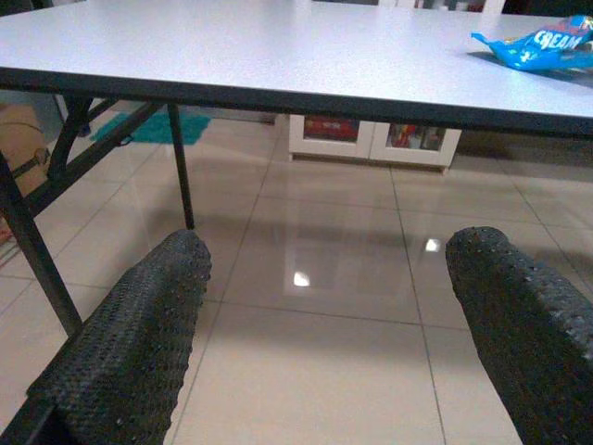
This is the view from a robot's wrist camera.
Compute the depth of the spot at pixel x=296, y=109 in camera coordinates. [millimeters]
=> 391 millimeters
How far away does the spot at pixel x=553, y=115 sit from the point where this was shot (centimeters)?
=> 35.9 centimeters
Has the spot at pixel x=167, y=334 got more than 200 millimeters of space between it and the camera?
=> no
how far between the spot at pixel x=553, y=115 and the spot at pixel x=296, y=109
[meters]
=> 0.251 meters
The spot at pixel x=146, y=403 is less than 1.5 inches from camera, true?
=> no
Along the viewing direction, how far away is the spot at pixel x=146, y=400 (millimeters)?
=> 64 millimeters
